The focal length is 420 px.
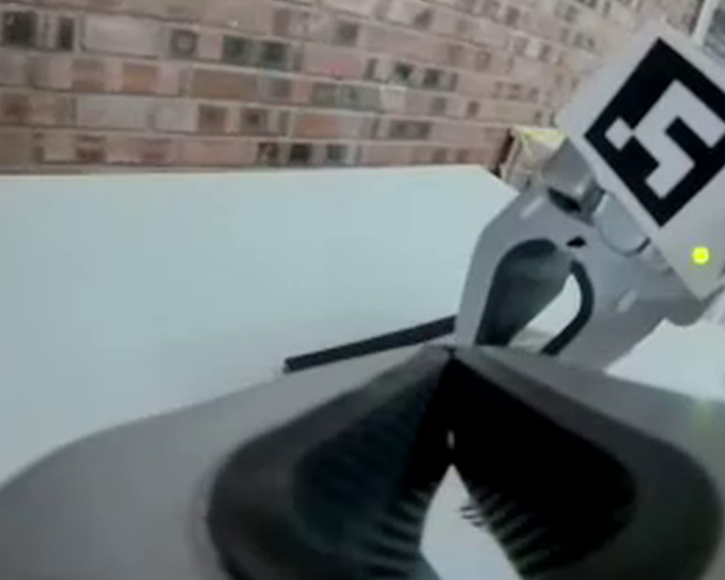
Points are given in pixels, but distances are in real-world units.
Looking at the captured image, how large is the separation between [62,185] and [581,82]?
1.285 meters

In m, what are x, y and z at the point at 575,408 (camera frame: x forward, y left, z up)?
(0.074, -0.038, -0.024)

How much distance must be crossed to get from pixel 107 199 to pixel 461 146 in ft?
2.681

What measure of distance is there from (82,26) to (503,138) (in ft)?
3.192

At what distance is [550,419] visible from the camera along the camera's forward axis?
0.245ft

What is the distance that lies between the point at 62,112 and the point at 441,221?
1.914ft

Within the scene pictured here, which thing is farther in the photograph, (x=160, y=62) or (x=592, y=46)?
(x=592, y=46)

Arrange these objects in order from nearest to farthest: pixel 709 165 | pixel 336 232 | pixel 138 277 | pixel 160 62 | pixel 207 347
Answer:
1. pixel 709 165
2. pixel 207 347
3. pixel 138 277
4. pixel 336 232
5. pixel 160 62

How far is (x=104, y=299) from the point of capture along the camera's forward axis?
28.2 centimetres

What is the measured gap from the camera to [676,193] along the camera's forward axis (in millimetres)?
119

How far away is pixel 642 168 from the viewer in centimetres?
12.7

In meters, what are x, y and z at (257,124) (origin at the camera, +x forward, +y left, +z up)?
(0.698, 0.193, 0.282)

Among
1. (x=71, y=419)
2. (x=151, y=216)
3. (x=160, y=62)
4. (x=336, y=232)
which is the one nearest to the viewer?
(x=71, y=419)

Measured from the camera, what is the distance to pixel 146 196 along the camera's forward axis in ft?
1.279

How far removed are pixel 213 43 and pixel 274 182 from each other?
1.005 feet

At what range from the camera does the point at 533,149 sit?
38.24 inches

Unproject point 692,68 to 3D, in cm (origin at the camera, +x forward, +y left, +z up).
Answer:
(10.0, -11.2, 6.7)

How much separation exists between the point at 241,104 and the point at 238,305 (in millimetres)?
484

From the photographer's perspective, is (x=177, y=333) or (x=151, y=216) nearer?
(x=177, y=333)

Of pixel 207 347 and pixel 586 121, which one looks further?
pixel 207 347

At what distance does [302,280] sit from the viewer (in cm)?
35.5

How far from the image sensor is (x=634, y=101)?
0.123 m

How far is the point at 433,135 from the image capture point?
900 mm
